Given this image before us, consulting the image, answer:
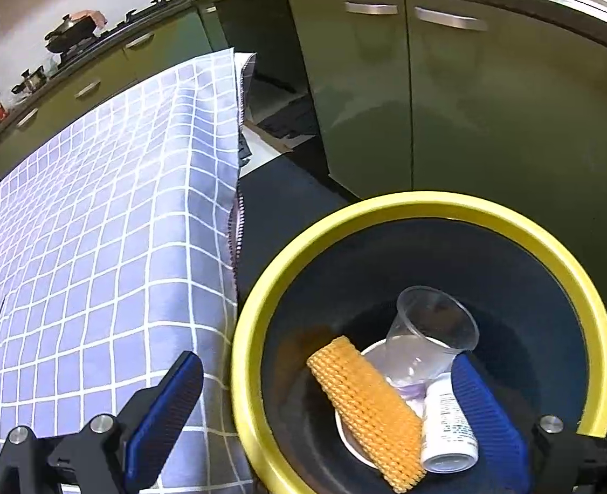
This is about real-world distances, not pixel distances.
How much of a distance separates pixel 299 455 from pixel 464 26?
0.544 meters

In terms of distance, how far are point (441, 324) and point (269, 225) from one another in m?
0.970

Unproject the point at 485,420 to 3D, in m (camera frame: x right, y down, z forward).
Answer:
(0.051, 0.048, 0.073)

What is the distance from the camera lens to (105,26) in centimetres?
121.4

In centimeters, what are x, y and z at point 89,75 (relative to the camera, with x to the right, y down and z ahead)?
(-100.2, -80.2, 114.6)

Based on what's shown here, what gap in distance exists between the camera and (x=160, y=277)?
17.6 centimetres

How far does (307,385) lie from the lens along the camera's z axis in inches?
9.84

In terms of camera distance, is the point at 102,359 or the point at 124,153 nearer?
the point at 102,359

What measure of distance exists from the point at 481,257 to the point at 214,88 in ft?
1.130

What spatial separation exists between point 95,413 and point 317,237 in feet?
0.582

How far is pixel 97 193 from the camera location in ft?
0.867

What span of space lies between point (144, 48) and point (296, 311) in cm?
158.5

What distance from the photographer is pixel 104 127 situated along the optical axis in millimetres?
372

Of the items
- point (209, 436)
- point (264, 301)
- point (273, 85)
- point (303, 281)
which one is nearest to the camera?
point (209, 436)

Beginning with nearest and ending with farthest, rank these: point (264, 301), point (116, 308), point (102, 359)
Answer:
point (102, 359)
point (116, 308)
point (264, 301)

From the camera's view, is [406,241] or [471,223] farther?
[406,241]

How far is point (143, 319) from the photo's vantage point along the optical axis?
0.524 ft

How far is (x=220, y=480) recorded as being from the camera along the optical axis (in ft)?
0.387

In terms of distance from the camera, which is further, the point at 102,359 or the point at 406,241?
the point at 406,241

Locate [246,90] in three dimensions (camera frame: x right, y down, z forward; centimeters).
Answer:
(-7.4, -19.6, 37.8)

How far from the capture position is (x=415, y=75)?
1.748 ft

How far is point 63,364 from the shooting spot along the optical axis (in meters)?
0.153

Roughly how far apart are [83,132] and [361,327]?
449 millimetres
